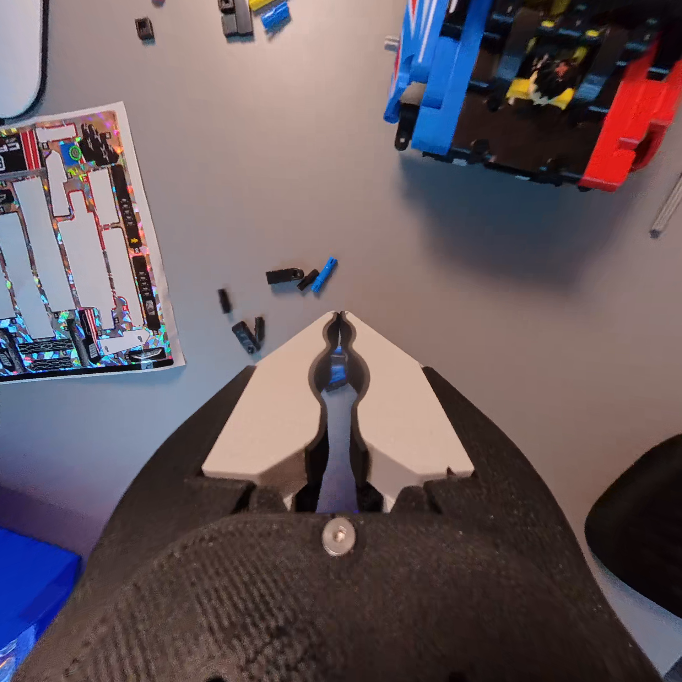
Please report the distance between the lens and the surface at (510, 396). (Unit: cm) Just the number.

19.2

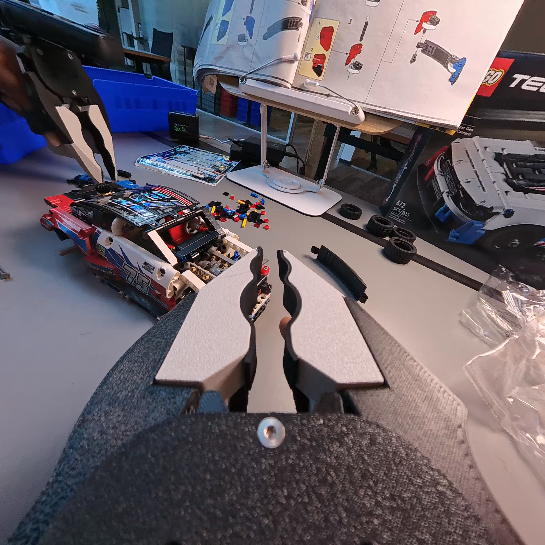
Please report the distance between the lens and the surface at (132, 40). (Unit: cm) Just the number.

458.5

